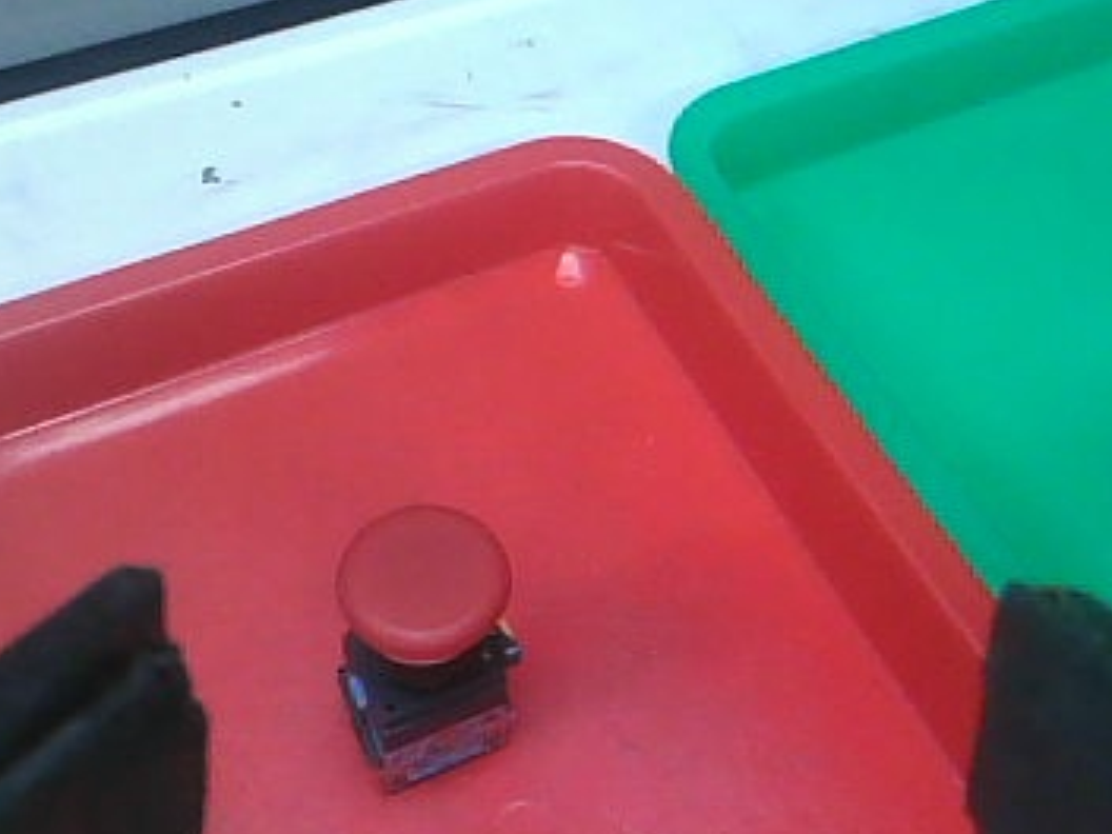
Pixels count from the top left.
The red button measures 37 millimeters across.
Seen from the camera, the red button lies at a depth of 339 millimeters.
